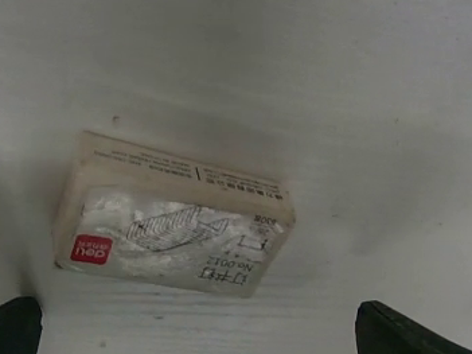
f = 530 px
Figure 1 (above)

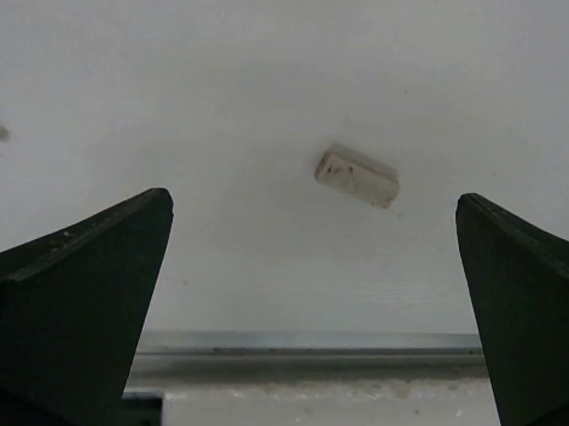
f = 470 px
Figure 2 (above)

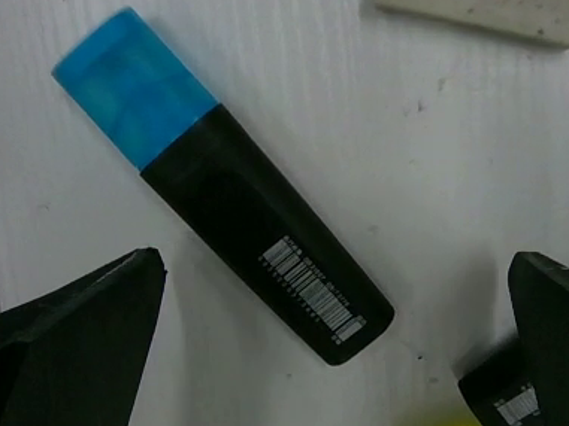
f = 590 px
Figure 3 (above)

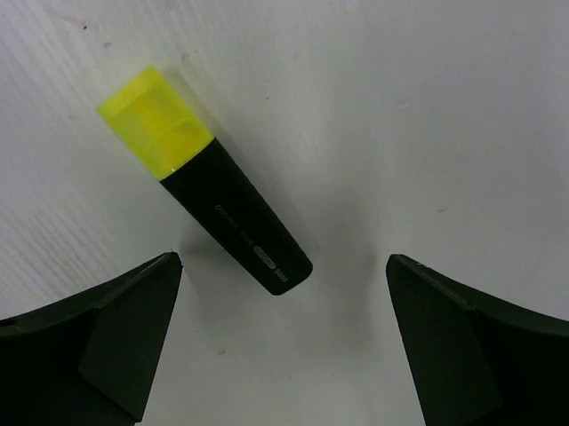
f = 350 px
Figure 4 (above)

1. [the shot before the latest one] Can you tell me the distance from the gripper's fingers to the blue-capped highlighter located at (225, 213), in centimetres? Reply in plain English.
The separation between the fingertips and the blue-capped highlighter located at (225, 213) measures 3.0 centimeters.
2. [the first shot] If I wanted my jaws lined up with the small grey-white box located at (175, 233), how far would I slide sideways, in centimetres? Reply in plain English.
The sideways correction needed to align the end effector with the small grey-white box located at (175, 233) is 0.4 centimeters left.
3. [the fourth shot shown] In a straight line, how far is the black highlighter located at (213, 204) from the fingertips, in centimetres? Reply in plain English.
From the fingertips, the distance to the black highlighter located at (213, 204) comes to 3.8 centimeters.
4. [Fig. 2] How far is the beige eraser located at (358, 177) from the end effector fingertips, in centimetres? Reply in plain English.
From the fingertips, the distance to the beige eraser located at (358, 177) comes to 16.1 centimeters.
